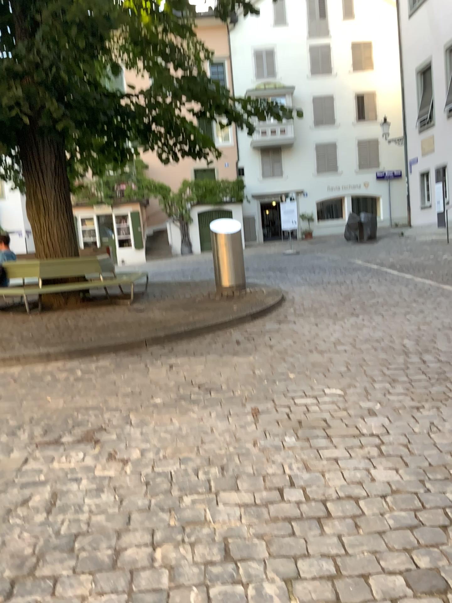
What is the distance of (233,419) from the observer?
3102 millimetres

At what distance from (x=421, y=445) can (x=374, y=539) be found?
886mm

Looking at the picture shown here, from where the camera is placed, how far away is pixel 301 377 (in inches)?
150

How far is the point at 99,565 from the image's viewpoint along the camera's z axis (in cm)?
188

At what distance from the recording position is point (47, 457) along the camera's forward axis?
2.71 meters

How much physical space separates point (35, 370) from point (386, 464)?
2931 millimetres

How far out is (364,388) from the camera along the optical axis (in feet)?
11.6

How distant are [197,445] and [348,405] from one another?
3.52 ft

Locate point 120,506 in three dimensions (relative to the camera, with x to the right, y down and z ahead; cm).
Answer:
(-47, 94, 224)

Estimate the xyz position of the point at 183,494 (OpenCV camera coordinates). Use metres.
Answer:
(-0.19, 0.92, 2.31)

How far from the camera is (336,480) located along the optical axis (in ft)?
7.83

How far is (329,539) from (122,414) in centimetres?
166

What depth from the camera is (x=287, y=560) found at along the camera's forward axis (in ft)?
6.15

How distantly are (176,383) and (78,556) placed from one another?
1873 millimetres

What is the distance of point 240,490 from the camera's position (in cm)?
234

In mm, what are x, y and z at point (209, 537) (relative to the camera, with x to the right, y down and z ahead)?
(-62, 977, 2025)

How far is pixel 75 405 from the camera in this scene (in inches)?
134
